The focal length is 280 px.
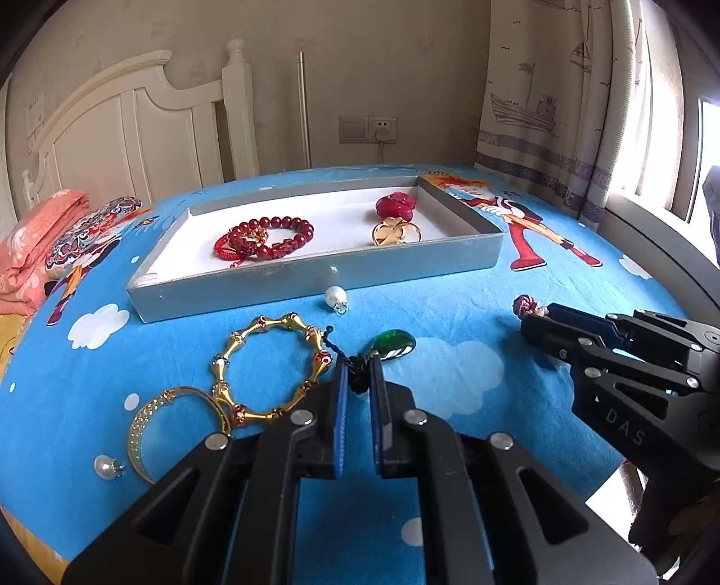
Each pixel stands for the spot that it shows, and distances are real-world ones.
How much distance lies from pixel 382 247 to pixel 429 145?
77.3 cm

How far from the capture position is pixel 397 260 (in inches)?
7.31

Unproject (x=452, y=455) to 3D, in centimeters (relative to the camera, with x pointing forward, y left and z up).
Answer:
(5.6, -2.3, -3.8)

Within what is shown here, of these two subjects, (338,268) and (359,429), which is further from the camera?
(338,268)

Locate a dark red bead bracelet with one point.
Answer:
[270, 236]

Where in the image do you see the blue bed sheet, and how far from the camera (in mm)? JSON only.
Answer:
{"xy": [450, 279], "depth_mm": 203}

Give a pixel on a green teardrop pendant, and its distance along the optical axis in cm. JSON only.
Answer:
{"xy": [394, 344], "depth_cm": 14.6}

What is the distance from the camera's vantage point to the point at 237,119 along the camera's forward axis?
2.074ft

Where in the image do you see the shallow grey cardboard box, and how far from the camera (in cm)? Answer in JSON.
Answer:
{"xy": [315, 279], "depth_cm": 18.0}

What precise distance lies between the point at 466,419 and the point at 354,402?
0.177 ft

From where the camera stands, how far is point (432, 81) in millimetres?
640

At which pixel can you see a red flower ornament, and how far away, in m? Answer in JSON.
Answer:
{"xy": [396, 205], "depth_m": 0.262}

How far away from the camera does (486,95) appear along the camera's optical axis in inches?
19.65

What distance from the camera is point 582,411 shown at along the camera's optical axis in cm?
6.4

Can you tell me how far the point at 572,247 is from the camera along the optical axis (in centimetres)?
25.6

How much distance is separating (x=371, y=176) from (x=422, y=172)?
112mm

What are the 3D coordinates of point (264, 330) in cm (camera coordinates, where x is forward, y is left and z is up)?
(16.0, 5.7, -2.1)

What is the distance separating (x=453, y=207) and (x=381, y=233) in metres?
0.098

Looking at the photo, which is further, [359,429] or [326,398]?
[359,429]

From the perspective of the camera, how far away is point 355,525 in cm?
7.9

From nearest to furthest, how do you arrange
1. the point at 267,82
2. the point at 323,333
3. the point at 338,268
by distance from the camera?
the point at 323,333 < the point at 338,268 < the point at 267,82

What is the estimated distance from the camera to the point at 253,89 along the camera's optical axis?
627mm

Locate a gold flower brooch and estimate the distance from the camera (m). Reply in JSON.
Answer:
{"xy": [396, 232], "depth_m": 0.228}
